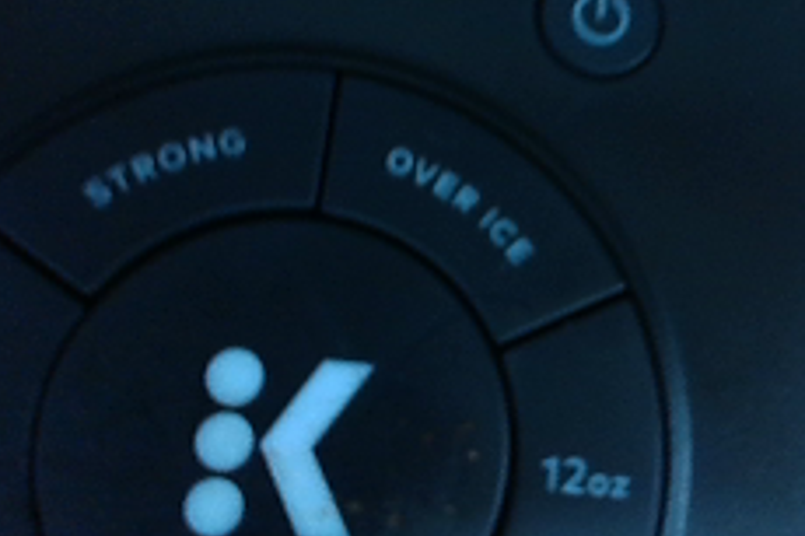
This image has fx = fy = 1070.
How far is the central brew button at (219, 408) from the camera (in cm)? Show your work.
Real size ≈ 3.8 cm
Edge pixels: (43, 408), (505, 408)
Size in the image = 505 − 43 = 462 px
Depth = focal length × real size / size in the image = 1070 × 3.8 / 462 = 8.8 cm
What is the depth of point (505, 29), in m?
0.101
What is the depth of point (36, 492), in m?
0.087
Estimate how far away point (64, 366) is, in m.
0.089
